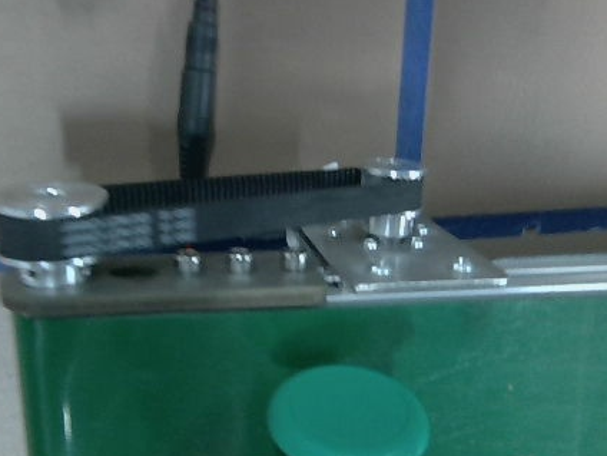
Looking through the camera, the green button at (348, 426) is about 160 mm away.
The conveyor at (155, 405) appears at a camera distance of 172 mm.
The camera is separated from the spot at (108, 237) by 160 mm.
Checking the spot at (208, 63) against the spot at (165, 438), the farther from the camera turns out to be the spot at (208, 63).
